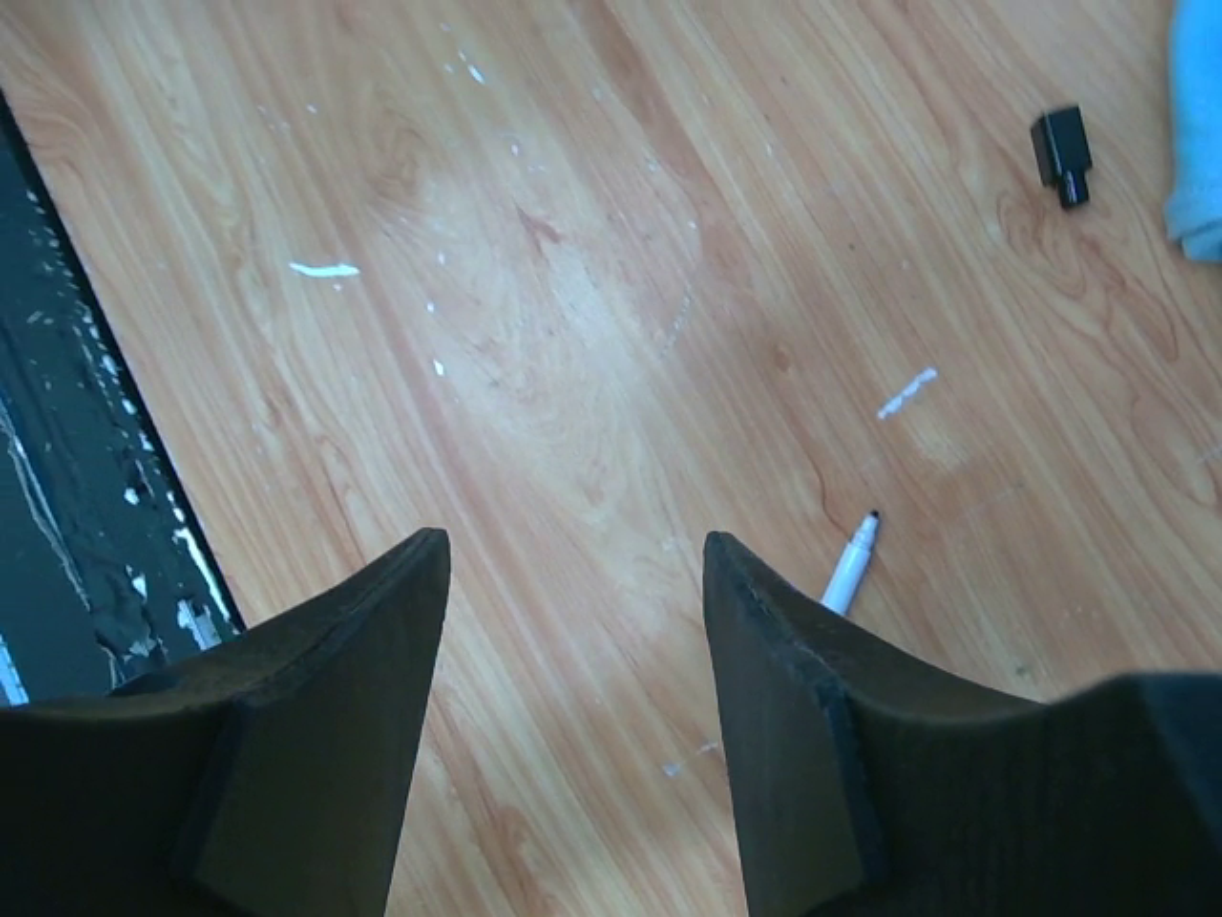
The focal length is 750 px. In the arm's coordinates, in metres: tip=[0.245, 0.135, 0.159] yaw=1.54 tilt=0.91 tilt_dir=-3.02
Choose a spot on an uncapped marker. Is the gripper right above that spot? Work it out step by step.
Uncapped marker: at (848, 560)
Where the gripper would land: (660, 515)
Error right in the picture ~ 0.071 m
Error up in the picture ~ -0.016 m
Picture right, in the arm's axes = (cos(yaw), sin(yaw)) = (cos(1.54), sin(1.54)) = (0.031, 1.000)
Picture up, in the arm's axes = (-sin(yaw), cos(yaw)) = (-1.000, 0.031)
Move = error right * picture right + error up * picture up = 0.071 * (0.031, 1.000) + (-0.016) * (-1.000, 0.031) = (0.018, 0.071) m
Goal = tip + move = (0.245, 0.135) + (0.018, 0.071) = (0.263, 0.206) m
Distance to move = sqrt(0.018**2 + 0.071**2) = 0.073 m
Lined up (within 0.02 m)? 0.073 >= 0.02, so no
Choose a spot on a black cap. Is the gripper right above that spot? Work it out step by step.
Black cap: at (1060, 153)
Where the gripper would land: (660, 515)
Error right in the picture ~ 0.141 m
Error up in the picture ~ 0.127 m
Picture right, in the arm's axes = (cos(yaw), sin(yaw)) = (cos(1.54), sin(1.54)) = (0.031, 1.000)
Picture up, in the arm's axes = (-sin(yaw), cos(yaw)) = (-1.000, 0.031)
Move = error right * picture right + error up * picture up = 0.141 * (0.031, 1.000) + 0.127 * (-1.000, 0.031) = (-0.123, 0.145) m
Goal = tip + move = (0.245, 0.135) + (-0.123, 0.145) = (0.122, 0.280) m
Distance to move = sqrt((-0.123)**2 + 0.145**2) = 0.190 m
Lined up (within 0.02 m)? 0.190 >= 0.02, so no
